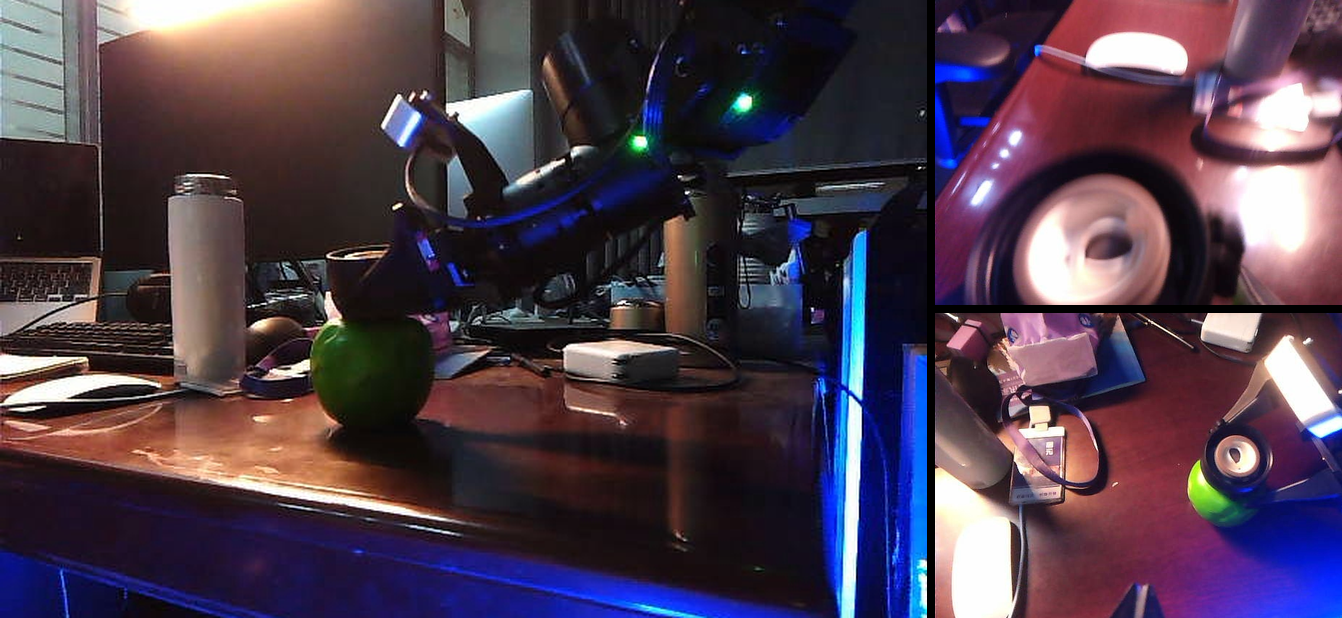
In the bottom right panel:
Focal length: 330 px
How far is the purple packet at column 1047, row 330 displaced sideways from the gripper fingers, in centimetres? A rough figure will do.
About 14 centimetres to the left.
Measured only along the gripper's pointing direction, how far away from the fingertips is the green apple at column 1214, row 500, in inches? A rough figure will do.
7 inches more.
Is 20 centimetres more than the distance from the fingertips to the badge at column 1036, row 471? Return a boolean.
false
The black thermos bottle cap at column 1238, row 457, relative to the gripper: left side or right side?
Right for the black thermos bottle cap at column 1238, row 457.
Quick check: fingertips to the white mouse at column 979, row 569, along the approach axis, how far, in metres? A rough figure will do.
The white mouse at column 979, row 569 is 0.18 metres ahead.
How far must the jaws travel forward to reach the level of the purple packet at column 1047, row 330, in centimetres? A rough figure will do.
Close to 35 centimetres.
